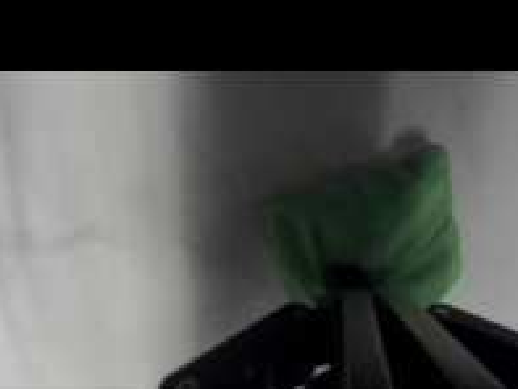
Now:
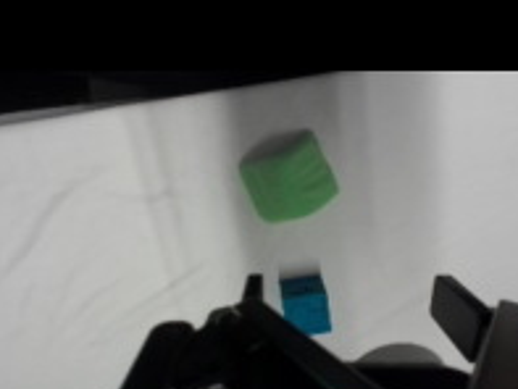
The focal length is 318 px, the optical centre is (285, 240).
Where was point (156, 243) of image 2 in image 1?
[49, 347]
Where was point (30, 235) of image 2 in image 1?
out of view
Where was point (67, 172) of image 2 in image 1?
out of view
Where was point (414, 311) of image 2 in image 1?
out of view
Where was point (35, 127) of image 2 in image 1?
out of view
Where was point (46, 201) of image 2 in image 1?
out of view
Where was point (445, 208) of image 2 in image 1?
out of view
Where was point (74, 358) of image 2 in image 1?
out of view
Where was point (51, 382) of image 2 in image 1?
out of view
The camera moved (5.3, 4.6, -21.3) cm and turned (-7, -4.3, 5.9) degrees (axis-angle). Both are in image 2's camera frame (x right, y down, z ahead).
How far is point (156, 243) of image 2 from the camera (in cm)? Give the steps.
Same point in image 1: (49, 347)
Lens distortion: small
With the camera's turn undone = (49, 347) rotated by (7, 4.3, -5.9) degrees = (101, 322)
Parallax in y = 322 − 243 = 79 px
Pixels from centre = 322 − 240 = 82 px
Depth = (focal length × move down − pixels from centre × move ahead) / parallax = (318 × 4.6 − 82 × (-21.3)) / 79 = (1462.8 − (-1746.6)) / 79 = 3209.4 / 79 = 40.6 cm
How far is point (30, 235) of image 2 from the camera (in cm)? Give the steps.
Same point in image 1: out of view, so can't triangulate
Depth ≈ 38.9 cm
